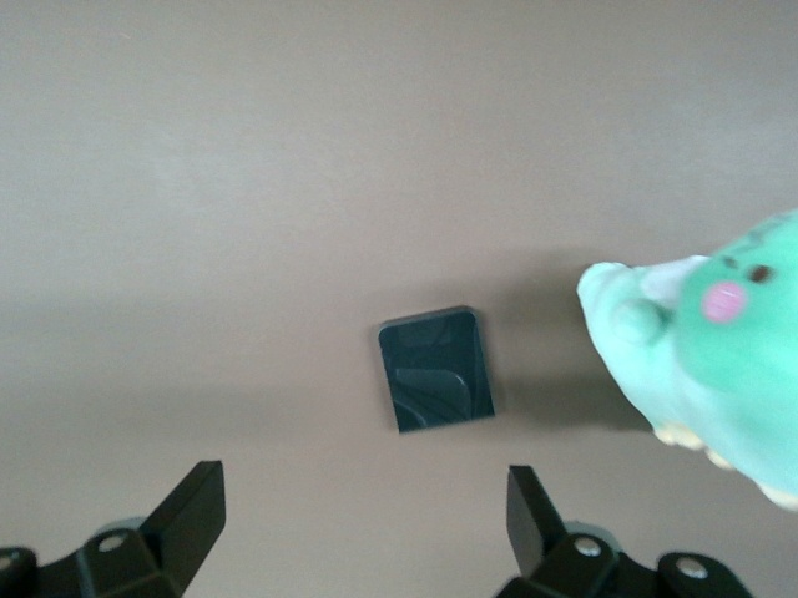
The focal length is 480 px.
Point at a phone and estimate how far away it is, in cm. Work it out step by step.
Pixel: (435, 369)
Edge pixels: (425, 313), (446, 424)
Size in the image = sqrt((446 - 425)^2 + (424 - 313)^2) = 113 px
True size: about 8.5 cm
Depth = focal length * true size / size in the image = 480 * 8.5 / 113 = 36.1 cm
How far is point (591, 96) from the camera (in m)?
0.328
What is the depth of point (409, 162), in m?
0.339
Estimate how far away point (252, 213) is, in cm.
34.9
